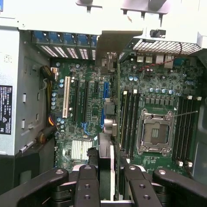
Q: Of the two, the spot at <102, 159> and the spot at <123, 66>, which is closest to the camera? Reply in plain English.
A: The spot at <102, 159>, it seems.
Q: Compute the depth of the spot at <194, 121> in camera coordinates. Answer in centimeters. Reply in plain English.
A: Maybe 37.7 centimeters.
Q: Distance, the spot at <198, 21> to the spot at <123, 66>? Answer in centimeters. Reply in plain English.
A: Estimated: 19.7 centimeters.
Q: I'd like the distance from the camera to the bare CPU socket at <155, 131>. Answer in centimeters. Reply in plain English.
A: About 37.3 centimeters from the camera.
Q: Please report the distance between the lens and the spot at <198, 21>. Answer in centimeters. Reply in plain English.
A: Roughly 38.3 centimeters.
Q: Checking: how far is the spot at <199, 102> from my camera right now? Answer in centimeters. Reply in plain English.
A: It's about 37.1 centimeters away.
